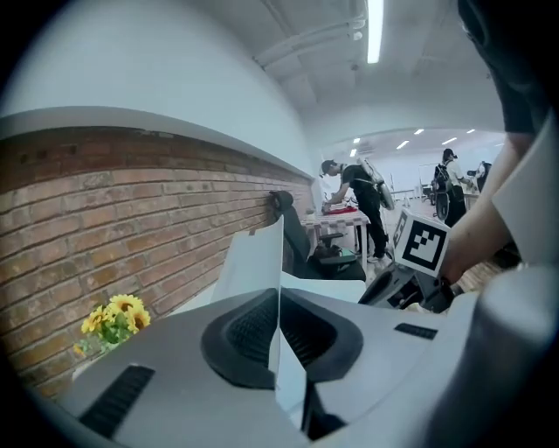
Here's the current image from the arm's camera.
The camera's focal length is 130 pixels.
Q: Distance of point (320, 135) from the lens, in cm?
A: 238.6 centimeters
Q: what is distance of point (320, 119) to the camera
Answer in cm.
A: 229.1 centimeters
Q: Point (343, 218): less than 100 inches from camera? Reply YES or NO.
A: YES
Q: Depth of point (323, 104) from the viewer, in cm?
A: 215.5 centimeters
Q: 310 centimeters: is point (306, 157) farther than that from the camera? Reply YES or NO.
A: NO
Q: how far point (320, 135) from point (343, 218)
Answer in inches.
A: 81.5 inches
